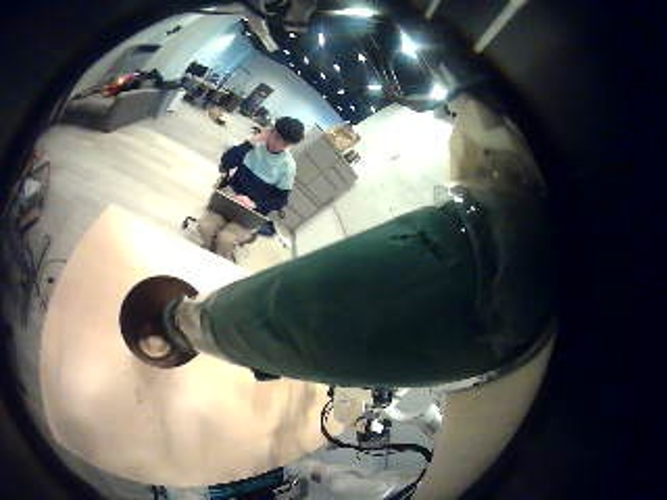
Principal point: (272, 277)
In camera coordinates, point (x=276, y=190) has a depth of 107.7 cm.
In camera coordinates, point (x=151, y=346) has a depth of 21.7 cm.
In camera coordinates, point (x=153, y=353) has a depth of 21.6 cm.
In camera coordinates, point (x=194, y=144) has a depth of 190.5 cm.
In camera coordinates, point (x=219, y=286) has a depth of 51.3 cm.
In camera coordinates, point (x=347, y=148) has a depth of 145.1 cm.
